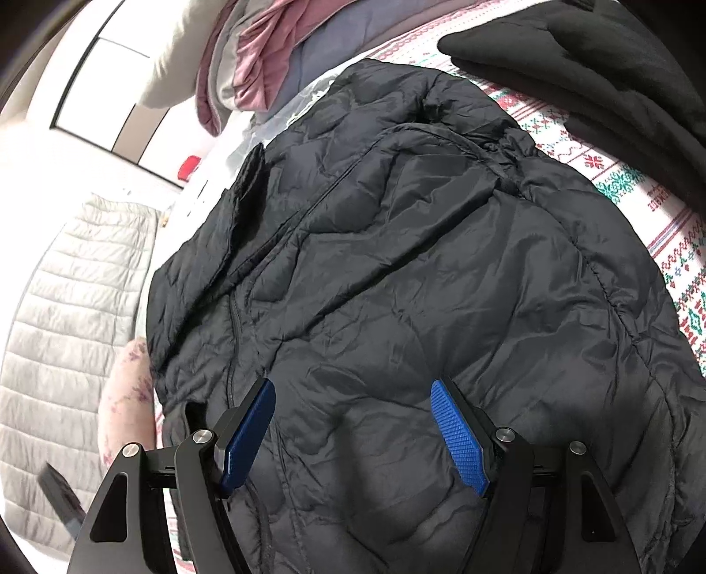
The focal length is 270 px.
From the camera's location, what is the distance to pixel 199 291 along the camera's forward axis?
29.2cm

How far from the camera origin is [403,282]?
13.7 centimetres

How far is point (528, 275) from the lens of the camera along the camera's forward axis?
0.322ft

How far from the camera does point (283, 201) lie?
232mm

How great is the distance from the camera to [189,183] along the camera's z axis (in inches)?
43.21

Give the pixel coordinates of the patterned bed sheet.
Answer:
(626, 186)

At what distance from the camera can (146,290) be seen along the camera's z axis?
35.91 inches

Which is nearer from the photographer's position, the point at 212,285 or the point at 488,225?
the point at 488,225

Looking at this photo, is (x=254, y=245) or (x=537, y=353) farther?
(x=254, y=245)

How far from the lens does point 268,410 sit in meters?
0.10

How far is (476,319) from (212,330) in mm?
287

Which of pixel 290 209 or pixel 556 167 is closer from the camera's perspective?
pixel 556 167

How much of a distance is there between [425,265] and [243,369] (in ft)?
0.59

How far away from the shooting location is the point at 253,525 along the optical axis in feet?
0.54

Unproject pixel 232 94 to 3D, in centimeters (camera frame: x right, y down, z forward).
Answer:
(-23.5, -41.1, 36.1)

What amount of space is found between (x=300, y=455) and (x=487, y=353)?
0.13m

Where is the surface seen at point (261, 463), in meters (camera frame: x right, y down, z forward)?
(-0.072, 0.120, 0.176)

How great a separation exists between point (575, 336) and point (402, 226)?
0.337 feet
